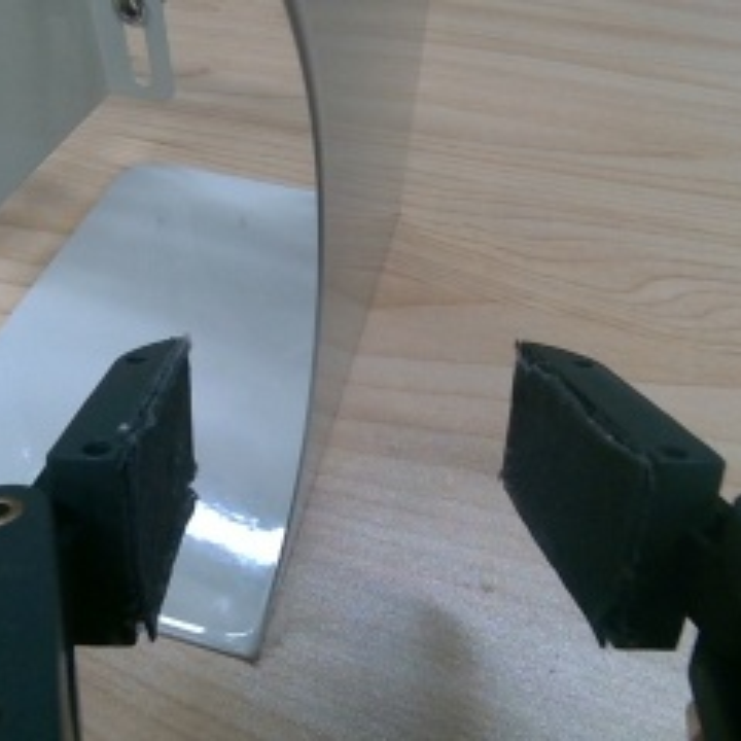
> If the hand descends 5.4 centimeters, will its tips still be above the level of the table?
no
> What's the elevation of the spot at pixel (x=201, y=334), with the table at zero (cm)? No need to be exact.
0 centimeters
